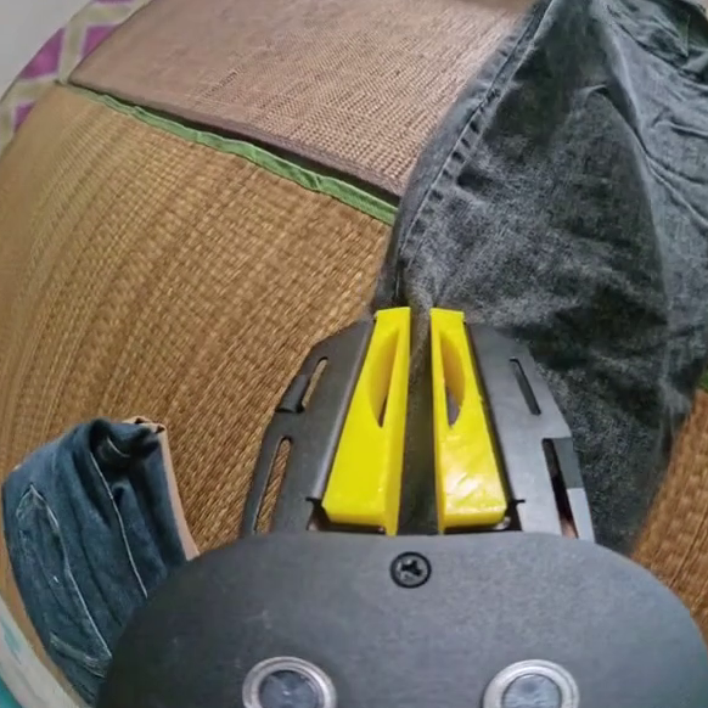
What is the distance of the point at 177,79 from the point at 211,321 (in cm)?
69.1

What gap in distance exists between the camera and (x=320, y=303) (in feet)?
1.159

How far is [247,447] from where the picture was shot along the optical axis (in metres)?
0.344

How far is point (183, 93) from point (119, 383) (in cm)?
61.1

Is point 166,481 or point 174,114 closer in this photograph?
point 166,481

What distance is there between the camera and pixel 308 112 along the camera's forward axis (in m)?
0.435

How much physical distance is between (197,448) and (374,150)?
409 millimetres

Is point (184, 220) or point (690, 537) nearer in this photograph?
point (690, 537)

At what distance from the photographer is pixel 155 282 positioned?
0.428 m

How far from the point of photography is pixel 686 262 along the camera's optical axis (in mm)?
240

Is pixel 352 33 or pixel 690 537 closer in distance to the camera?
pixel 690 537

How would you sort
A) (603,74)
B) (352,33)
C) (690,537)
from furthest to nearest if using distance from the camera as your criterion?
(352,33) → (603,74) → (690,537)

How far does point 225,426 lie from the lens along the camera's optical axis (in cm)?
35.6

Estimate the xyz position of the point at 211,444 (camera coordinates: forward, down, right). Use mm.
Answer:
(357, 99, -156)

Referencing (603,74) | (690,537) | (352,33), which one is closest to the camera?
(690,537)

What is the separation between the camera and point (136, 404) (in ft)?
1.309

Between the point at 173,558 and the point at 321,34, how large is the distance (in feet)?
2.860

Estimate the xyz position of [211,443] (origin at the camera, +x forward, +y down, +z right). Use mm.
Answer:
(357, 98, -156)

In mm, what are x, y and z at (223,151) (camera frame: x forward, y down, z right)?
(455, -298, -215)

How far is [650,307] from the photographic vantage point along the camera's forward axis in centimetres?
24.7

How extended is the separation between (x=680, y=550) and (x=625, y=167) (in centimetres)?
43.1

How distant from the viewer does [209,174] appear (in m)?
0.448

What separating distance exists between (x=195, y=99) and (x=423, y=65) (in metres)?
0.464
